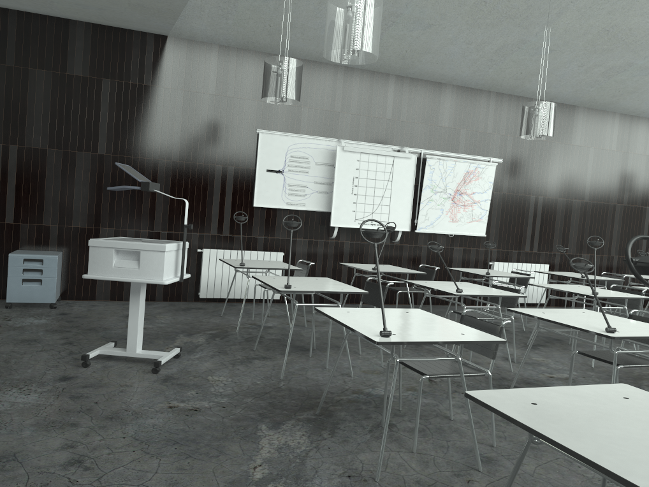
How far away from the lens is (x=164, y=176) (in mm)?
6945

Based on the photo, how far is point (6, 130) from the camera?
20.8 ft

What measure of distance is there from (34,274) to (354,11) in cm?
449

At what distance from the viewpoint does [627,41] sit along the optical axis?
732cm

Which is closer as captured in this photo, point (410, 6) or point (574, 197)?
point (410, 6)

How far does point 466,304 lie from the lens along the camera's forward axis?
8604mm

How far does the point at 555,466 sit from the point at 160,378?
100 inches

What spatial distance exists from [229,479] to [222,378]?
1.52m

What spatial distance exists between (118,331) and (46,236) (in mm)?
2049

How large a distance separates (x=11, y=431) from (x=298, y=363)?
2179 mm

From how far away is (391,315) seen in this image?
10.6 ft

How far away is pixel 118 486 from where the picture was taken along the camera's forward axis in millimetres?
2409

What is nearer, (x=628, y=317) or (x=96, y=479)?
(x=96, y=479)

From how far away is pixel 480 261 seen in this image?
862 centimetres

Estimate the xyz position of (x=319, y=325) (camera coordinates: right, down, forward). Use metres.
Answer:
(-0.05, 0.90, 6.23)

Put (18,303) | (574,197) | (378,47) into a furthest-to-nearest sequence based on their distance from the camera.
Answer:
(574,197) > (18,303) > (378,47)

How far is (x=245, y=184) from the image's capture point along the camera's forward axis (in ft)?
23.9

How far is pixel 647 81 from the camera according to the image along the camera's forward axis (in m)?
8.36

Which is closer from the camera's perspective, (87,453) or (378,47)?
(87,453)

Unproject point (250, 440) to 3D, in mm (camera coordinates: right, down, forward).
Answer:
(-390, 1037, 2972)

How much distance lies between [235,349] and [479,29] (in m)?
4.92

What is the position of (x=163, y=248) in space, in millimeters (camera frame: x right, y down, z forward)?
(-1118, 38, 3930)

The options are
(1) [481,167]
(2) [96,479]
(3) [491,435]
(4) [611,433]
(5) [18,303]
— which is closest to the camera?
(4) [611,433]
